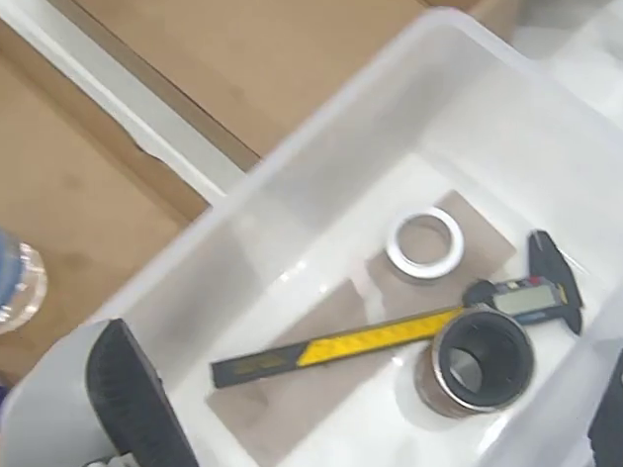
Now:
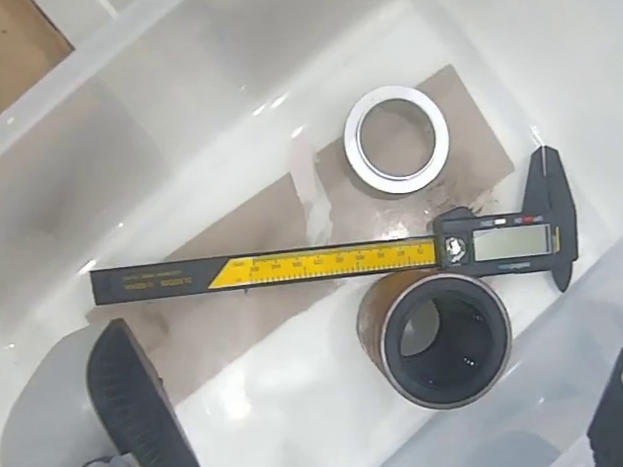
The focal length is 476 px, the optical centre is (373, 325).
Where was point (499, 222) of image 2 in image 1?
[513, 286]
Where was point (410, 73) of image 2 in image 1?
[427, 198]
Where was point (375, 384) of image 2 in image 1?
[438, 433]
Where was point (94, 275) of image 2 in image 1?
[213, 366]
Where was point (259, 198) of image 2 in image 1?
[329, 297]
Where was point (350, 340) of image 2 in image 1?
[412, 398]
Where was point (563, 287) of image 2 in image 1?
[577, 331]
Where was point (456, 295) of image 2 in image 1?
[487, 325]
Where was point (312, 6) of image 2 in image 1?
[355, 164]
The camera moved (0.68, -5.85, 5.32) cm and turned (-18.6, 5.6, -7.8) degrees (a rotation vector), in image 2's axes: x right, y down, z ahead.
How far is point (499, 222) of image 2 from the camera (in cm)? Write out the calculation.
In image 1: (513, 286)
Lens distortion: small
Without the rotation = (513, 286) rotated by (18.6, -5.6, 7.8) degrees = (487, 142)
Shift in y = 142 - 222 = -80 px
Pixels from centre = 142 - 325 = -183 px
Depth = (focal length * move down - pixels from centre * move ahead) / shift = (476 * (-5.85) - (-183) * 5.32) / (-80) = (-2784.6 - (-973.56)) / (-80) = -1811.04 / (-80) = 22.6 cm
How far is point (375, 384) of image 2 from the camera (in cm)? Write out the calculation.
In image 1: (438, 433)
Lens distortion: small
Without the rotation = (438, 433) rotated by (18.6, -5.6, 7.8) degrees = (386, 281)
Shift in y = 281 - 384 = -103 px
Pixels from centre = 281 - 325 = -44 px
Depth = (focal length * move down - pixels from centre * move ahead) / shift = (476 * (-5.85) - (-44) * 5.32) / (-103) = (-2784.6 - (-234.08)) / (-103) = -2550.52 / (-103) = 24.8 cm
